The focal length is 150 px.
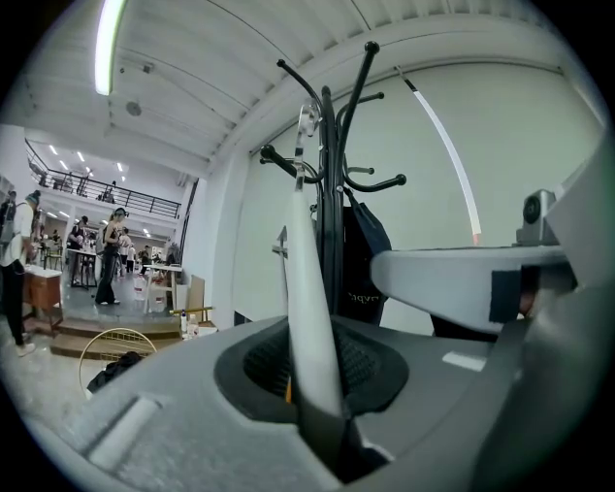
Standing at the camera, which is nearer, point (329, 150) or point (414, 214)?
point (329, 150)

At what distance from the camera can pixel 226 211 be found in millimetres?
1408

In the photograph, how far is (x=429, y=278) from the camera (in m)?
0.053

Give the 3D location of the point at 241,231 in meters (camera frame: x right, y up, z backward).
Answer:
(-0.691, 0.151, -1.437)

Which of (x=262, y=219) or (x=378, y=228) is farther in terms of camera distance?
(x=262, y=219)

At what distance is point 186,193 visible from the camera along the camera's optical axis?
4.414 metres

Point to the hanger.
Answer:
(308,290)

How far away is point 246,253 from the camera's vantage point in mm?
1288

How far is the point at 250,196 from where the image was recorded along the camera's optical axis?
1428 mm

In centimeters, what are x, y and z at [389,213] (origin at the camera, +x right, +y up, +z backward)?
(37.0, 14.4, -60.1)

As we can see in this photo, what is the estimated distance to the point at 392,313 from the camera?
0.535 meters

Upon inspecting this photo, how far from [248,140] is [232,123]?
0.410m

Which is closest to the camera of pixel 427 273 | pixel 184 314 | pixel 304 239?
pixel 427 273

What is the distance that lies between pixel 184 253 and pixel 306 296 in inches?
144.19

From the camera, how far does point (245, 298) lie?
3.928ft

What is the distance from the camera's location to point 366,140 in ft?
2.342

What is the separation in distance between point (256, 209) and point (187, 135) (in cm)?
177.0

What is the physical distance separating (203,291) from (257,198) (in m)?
1.224
